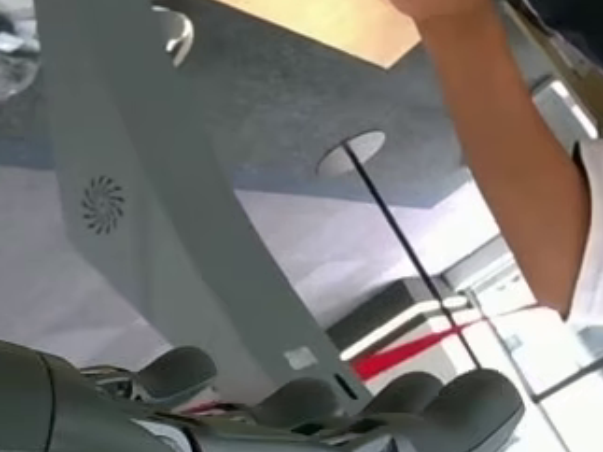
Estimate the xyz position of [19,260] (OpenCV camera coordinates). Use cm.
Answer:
(-84.9, 10.3, 242.6)

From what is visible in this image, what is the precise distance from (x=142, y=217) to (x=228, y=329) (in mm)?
213

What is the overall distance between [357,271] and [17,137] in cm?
288.5

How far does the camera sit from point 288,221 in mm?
3371

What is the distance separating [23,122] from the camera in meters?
1.827

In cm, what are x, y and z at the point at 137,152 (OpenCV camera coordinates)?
(-23.4, -10.6, 114.6)

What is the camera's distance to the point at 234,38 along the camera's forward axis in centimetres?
200.0

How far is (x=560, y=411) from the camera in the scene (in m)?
4.812

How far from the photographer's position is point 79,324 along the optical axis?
311.9 cm

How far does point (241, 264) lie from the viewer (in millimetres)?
1152

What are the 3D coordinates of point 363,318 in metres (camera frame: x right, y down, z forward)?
(0.387, 0.575, 5.071)

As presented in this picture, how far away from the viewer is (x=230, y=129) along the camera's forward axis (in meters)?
2.436

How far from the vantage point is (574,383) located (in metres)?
4.797

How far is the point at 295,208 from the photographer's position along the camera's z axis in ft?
10.699
